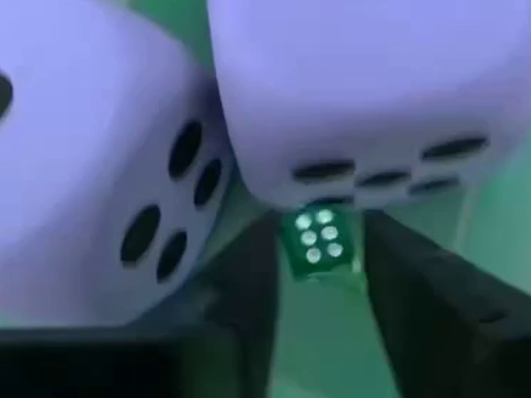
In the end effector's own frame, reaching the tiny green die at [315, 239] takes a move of 0.1 centimetres left, 0.1 centimetres down and 0.5 centimetres back.
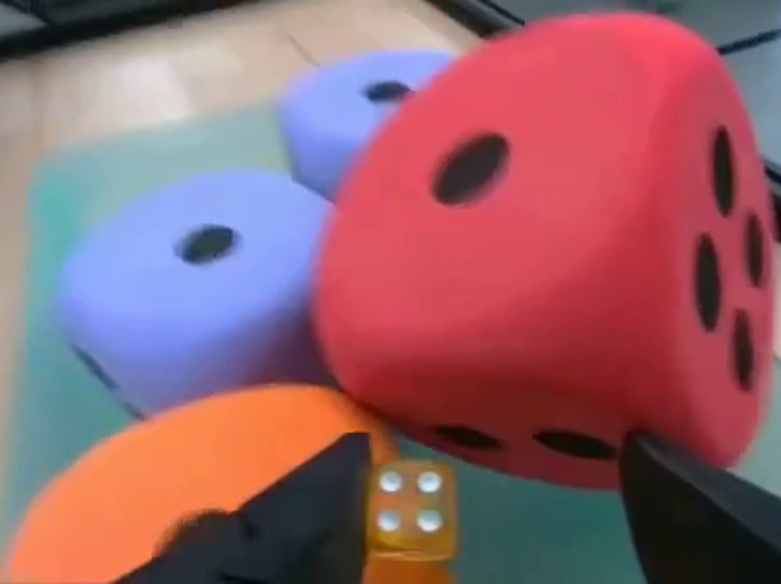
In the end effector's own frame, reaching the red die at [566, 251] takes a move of 1.1 centimetres right, 3.5 centimetres up and 0.6 centimetres forward.
